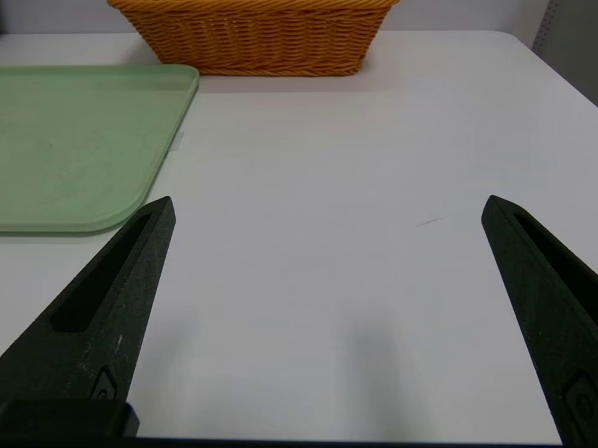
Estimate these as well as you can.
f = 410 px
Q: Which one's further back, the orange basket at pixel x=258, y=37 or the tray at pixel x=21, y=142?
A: Farther: the orange basket
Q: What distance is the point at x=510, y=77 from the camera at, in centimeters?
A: 45.2 cm, roughly.
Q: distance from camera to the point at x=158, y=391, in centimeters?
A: The point at x=158, y=391 sits about 18.7 cm away.
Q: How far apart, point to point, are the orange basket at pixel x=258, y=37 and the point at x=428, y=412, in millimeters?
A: My estimate is 378 mm.
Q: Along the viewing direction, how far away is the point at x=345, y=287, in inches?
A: Estimated at 9.2 in.
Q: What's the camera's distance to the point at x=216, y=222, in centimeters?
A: About 27.4 cm.
